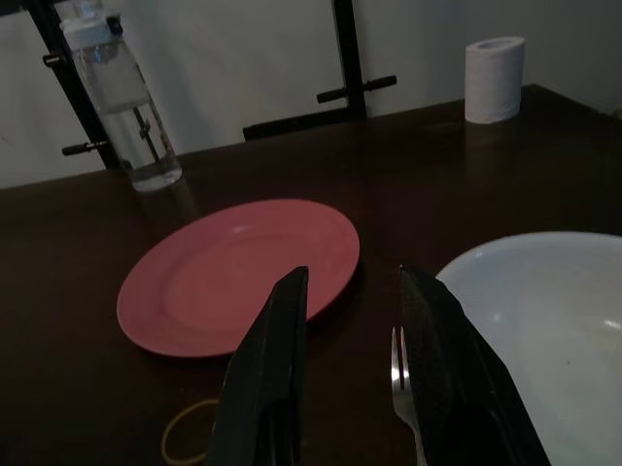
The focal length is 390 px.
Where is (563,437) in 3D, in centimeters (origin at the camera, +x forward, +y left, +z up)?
(17.8, -11.3, -9.3)

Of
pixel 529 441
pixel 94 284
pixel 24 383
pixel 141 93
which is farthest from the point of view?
pixel 141 93

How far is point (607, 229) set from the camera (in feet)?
1.004

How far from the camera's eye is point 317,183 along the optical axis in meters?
0.479

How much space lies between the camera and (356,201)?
0.422 metres

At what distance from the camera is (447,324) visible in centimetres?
7.8

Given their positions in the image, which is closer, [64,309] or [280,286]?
[280,286]

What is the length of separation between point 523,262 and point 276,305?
8.16 inches

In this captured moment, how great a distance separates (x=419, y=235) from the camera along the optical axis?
34.4cm

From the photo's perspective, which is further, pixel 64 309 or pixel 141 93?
pixel 141 93

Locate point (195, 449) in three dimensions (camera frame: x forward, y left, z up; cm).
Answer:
(21.9, 6.4, -12.2)

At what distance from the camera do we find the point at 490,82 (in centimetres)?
51.0

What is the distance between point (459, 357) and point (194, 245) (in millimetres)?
342

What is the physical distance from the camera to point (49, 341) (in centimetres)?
32.7

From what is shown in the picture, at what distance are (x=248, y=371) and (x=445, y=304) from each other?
0.137 ft

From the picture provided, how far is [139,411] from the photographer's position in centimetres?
24.9

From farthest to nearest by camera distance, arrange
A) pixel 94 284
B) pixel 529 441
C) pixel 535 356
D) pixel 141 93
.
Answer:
pixel 141 93 → pixel 94 284 → pixel 535 356 → pixel 529 441

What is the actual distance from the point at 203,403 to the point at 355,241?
0.536 ft

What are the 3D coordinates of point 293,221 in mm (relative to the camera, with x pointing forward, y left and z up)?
(388, 18, 8)

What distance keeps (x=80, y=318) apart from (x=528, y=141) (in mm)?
506

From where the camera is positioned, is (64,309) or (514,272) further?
(64,309)

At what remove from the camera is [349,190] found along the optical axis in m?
0.446

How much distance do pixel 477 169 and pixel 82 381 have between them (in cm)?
41.3
